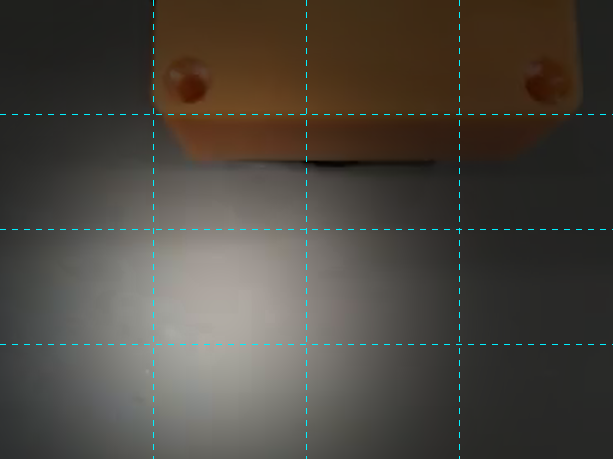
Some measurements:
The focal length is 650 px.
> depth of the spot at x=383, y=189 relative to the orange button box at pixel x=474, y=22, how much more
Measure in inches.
Approx. 3.4 inches.
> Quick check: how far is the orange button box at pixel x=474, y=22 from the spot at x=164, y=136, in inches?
Approx. 4.6 inches.
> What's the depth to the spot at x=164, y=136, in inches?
Approx. 8.0 inches.
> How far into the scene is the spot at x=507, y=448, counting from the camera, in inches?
Approx. 7.6 inches.
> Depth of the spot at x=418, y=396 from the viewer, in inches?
Approx. 7.7 inches.
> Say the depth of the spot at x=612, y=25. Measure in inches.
Approx. 8.1 inches.
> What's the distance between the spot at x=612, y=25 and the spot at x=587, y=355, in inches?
Approx. 4.2 inches.
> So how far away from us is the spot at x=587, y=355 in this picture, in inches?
Approx. 7.7 inches.
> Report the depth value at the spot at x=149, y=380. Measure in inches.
Approx. 7.8 inches.
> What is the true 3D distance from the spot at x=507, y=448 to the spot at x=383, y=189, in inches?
Approx. 3.4 inches.
